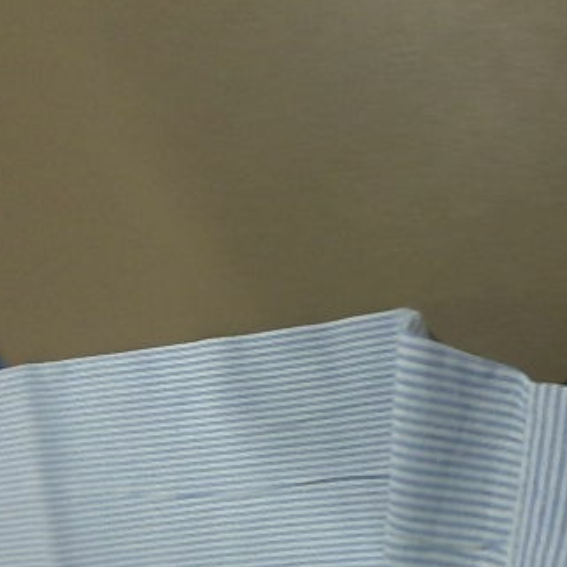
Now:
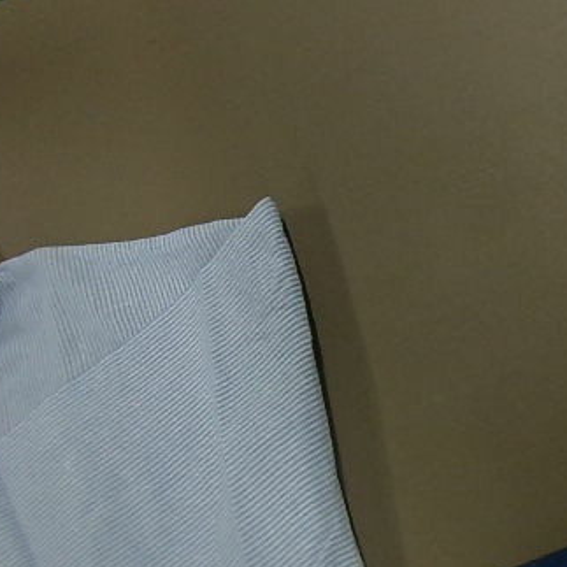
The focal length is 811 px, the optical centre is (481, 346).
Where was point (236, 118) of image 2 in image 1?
out of view
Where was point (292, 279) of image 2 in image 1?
out of view
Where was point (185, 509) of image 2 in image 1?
out of view
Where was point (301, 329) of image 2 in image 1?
out of view
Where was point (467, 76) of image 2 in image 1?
out of view
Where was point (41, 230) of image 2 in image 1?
out of view
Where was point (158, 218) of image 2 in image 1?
out of view
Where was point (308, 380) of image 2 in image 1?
out of view
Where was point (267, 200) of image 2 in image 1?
out of view
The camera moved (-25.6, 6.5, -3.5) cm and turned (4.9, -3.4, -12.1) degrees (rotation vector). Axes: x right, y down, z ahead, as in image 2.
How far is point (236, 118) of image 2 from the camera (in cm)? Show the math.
Match in image 1: out of view, so can't triangulate
Estimated depth ≈ 40.7 cm
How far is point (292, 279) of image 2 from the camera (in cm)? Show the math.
Match in image 1: out of view, so can't triangulate
Estimated depth ≈ 36.5 cm
